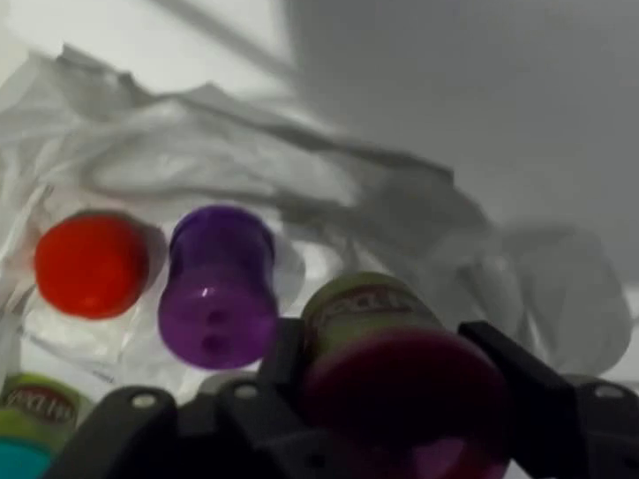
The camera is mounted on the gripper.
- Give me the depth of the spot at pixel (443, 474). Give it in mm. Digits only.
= 135
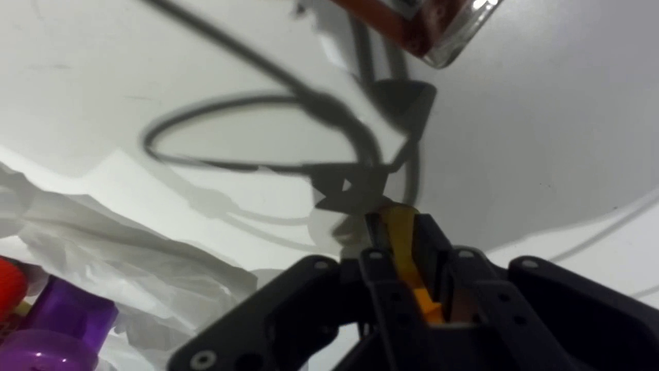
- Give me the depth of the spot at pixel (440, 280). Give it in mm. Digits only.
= 137
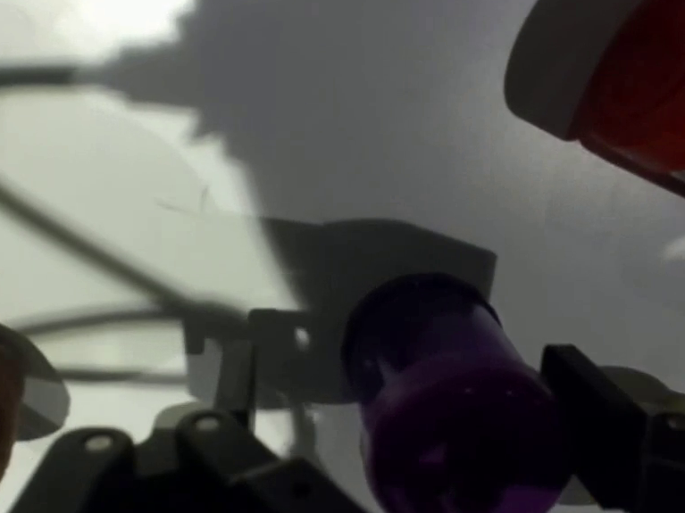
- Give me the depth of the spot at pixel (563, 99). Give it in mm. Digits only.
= 174
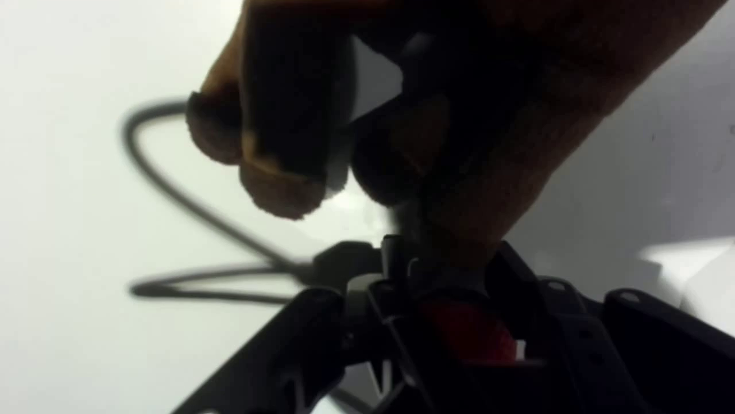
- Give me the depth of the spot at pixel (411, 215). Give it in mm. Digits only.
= 171
